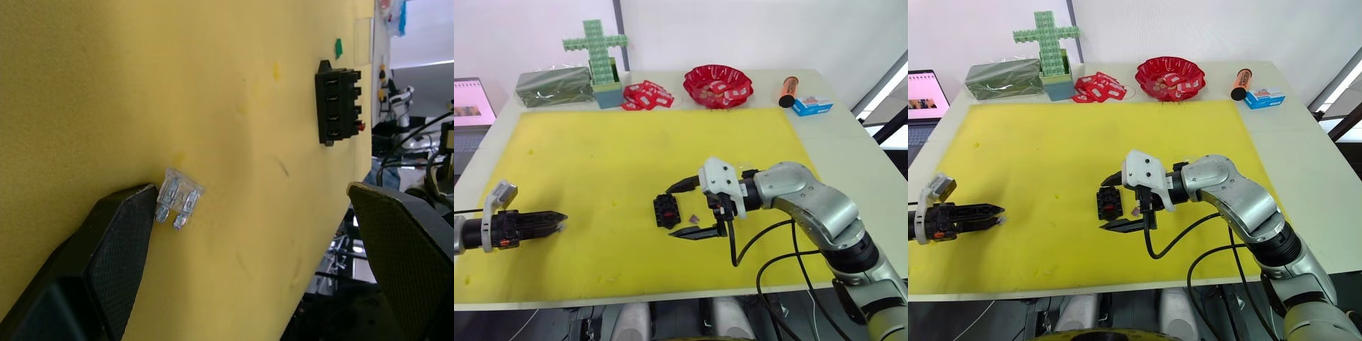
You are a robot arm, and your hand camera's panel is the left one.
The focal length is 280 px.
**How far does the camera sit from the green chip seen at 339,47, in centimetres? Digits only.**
30.2

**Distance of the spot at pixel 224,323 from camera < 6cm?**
no

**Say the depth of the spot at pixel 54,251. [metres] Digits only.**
0.064

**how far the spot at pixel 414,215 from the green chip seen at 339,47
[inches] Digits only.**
11.3

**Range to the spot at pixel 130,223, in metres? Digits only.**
0.076

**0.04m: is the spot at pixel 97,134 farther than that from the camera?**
yes

